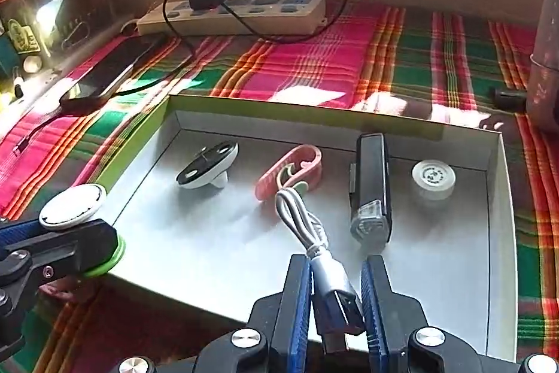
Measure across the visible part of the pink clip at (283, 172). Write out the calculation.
Real size ≈ 3.9 cm
Endpoints: (259, 178), (321, 163)
Apparent size = √((321 − 259)² + (178 − 163)²) = 64 px
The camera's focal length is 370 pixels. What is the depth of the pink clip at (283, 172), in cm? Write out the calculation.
Distance from the camera = focal length × real size ÷ apparent size = 370 × 3.9 ÷ 64 = 22.5 cm
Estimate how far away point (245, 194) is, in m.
0.232
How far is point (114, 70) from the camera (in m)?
0.351
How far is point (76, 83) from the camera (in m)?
0.344
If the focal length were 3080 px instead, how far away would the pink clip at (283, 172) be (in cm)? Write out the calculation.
Distance from the camera = focal length × real size ÷ apparent size = 3080 × 3.9 ÷ 64 = 187.7 cm
